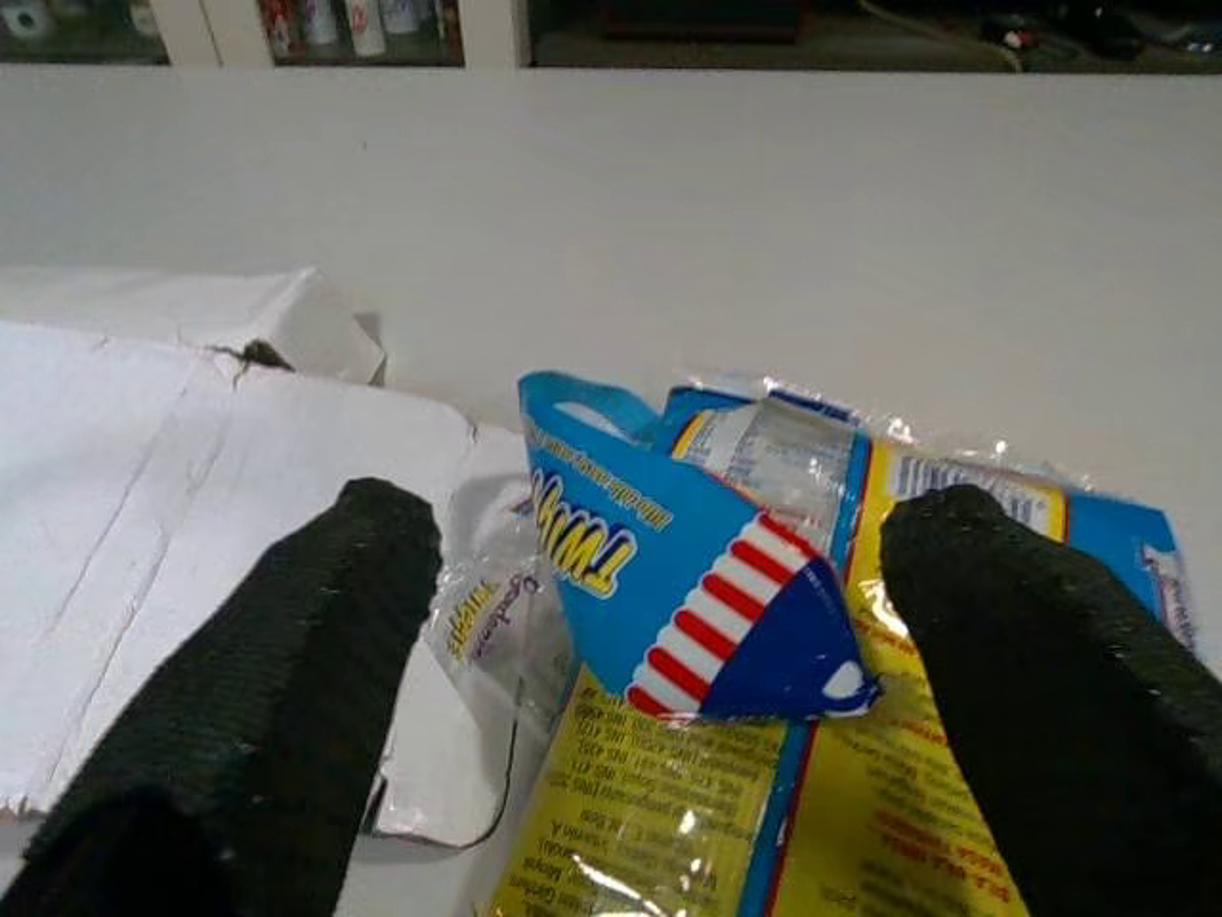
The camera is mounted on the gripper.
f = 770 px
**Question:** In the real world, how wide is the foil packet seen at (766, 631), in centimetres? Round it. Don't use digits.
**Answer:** Four centimetres.

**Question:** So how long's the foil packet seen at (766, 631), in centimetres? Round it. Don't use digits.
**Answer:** Seven centimetres.

